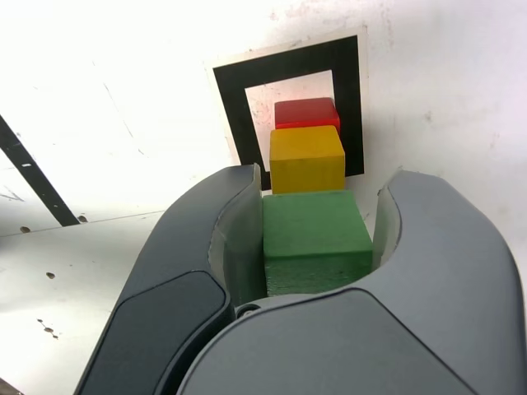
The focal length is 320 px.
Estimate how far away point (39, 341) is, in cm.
43.7
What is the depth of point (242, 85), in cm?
22.7
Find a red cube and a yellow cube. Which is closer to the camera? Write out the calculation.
Red cube: pixel (305, 113), depth ≈ 21.1 cm
Yellow cube: pixel (308, 162), depth ≈ 17.0 cm
Comparison: 17.0 < 21.1
Closer to the camera: yellow cube
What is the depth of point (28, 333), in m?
0.426
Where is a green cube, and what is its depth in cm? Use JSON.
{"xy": [317, 242], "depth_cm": 12.1}
